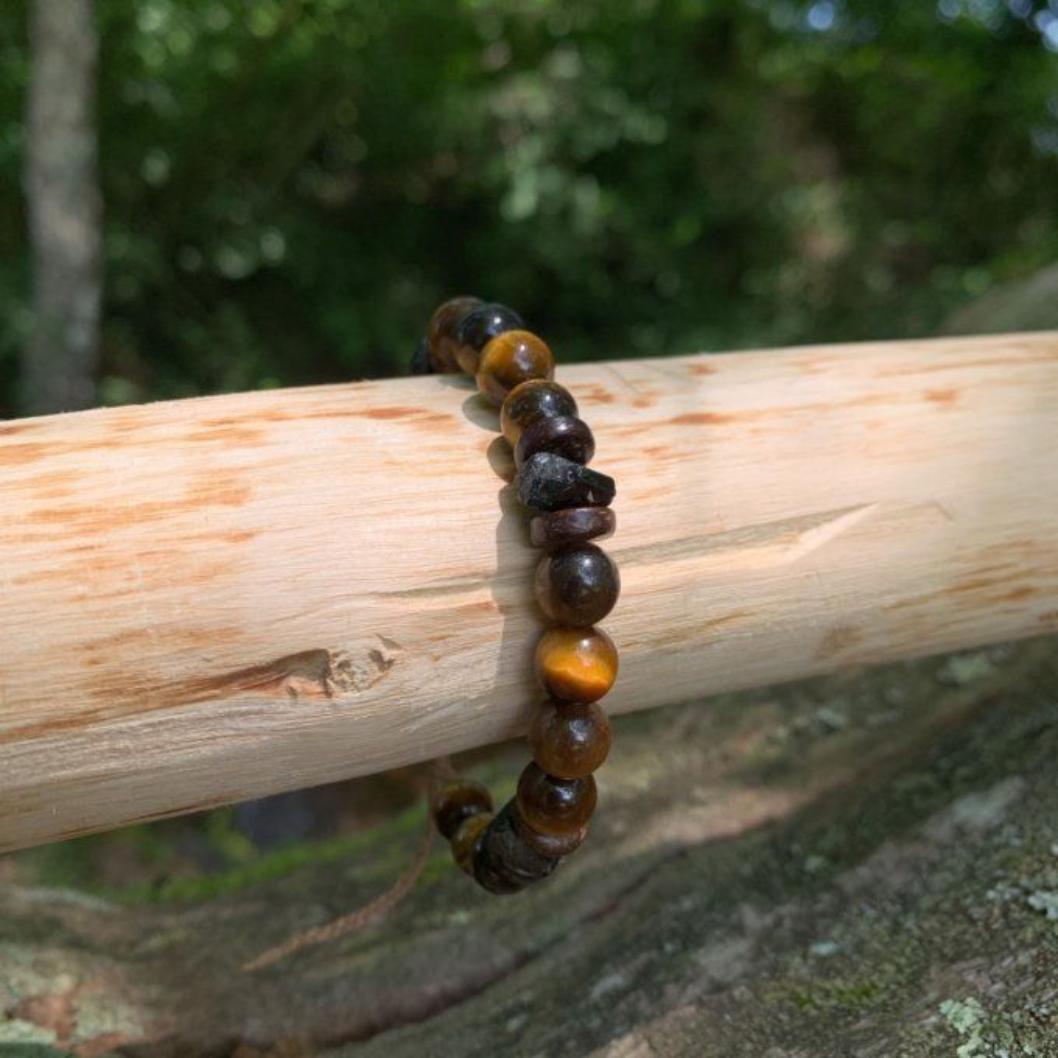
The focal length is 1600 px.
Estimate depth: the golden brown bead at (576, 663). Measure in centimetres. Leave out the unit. 16.1
